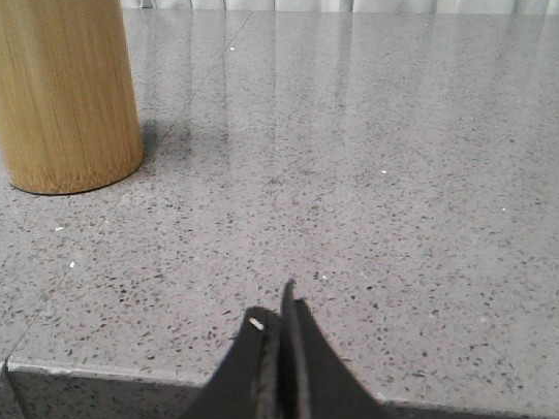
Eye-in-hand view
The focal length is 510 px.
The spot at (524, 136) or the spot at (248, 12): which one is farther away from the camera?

the spot at (248, 12)

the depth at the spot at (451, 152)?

13 inches

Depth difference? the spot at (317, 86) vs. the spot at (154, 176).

6 inches

